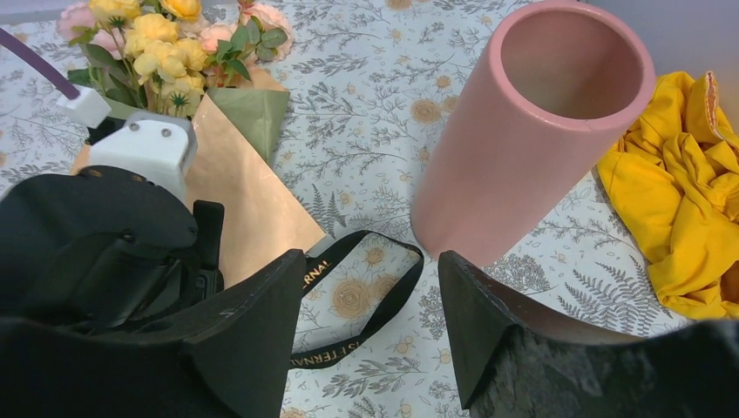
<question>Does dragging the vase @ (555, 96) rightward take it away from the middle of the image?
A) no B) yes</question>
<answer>B</answer>
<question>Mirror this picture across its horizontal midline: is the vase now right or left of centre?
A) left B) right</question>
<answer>B</answer>
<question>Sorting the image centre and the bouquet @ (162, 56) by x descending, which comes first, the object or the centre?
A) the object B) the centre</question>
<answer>B</answer>
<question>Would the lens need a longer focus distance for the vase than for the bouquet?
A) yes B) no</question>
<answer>B</answer>
